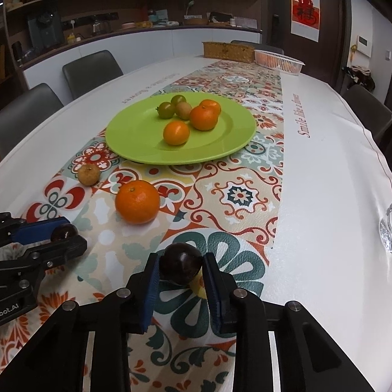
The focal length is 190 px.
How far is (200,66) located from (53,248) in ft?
2.533

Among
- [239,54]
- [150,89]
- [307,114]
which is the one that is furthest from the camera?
[239,54]

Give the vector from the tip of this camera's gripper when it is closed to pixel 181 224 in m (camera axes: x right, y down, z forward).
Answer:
(-0.004, -0.019, 0.038)

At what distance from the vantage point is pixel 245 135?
22.1cm

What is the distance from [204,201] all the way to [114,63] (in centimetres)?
122.1

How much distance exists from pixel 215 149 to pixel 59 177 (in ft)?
0.711

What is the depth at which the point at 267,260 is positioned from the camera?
0.462 ft

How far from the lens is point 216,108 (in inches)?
10.29

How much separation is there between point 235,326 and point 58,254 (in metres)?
0.123

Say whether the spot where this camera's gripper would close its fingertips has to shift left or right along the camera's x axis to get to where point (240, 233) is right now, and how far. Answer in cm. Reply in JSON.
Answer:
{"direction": "right", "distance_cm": 4.8}

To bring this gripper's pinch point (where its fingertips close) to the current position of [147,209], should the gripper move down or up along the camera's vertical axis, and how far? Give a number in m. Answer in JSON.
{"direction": "up", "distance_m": 0.034}

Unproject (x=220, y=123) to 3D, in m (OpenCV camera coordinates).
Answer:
(0.038, -0.110, 0.266)

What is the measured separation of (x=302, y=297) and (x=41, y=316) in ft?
0.755

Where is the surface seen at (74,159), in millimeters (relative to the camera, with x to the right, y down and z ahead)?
(-180, -58, 233)

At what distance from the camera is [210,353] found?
3.74 inches

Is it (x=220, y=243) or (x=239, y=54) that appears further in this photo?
(x=239, y=54)

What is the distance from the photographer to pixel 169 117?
0.278 metres

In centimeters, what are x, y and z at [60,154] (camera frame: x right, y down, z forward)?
(-22.7, -7.5, 24.8)

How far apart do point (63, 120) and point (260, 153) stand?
440 mm

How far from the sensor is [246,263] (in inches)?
5.52

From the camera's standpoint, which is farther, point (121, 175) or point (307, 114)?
point (307, 114)

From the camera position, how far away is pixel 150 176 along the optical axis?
203mm

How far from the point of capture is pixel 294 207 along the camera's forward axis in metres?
0.176

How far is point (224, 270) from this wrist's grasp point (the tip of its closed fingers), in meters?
0.036

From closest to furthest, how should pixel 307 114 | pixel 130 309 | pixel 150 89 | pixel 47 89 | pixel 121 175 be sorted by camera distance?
pixel 130 309, pixel 121 175, pixel 307 114, pixel 150 89, pixel 47 89

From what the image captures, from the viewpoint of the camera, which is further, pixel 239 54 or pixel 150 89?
pixel 239 54

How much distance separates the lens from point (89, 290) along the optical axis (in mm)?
121
